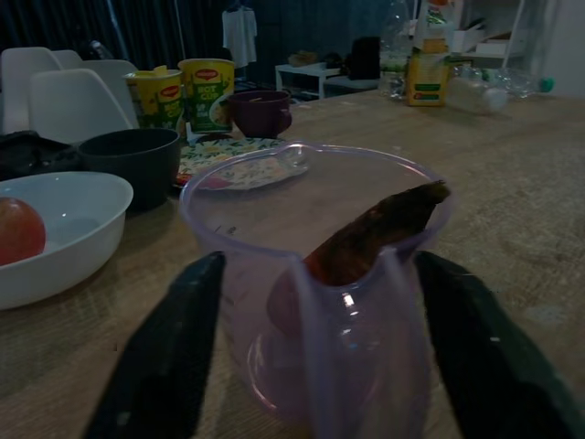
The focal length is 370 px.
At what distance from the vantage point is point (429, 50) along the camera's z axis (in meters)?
0.683

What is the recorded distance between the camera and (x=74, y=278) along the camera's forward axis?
0.231 m

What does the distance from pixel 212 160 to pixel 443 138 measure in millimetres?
335

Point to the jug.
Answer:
[321,301]

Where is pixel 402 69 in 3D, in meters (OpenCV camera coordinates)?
(0.237, -0.323, 0.791)

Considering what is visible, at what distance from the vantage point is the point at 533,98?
777mm

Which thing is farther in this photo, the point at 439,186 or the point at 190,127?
the point at 190,127

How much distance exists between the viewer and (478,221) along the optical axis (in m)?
0.317

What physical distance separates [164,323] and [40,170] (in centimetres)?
38.4

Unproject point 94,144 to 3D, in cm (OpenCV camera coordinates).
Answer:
(-19.2, -7.2, 35.3)

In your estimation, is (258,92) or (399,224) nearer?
(399,224)

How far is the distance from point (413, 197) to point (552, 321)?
0.559 feet

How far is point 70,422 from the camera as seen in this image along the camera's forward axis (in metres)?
0.168

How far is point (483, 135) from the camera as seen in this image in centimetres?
54.9

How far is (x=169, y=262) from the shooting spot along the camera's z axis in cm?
28.0

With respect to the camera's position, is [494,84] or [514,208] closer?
[514,208]

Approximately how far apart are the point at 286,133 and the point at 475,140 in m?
0.282

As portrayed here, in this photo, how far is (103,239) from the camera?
23.5 centimetres
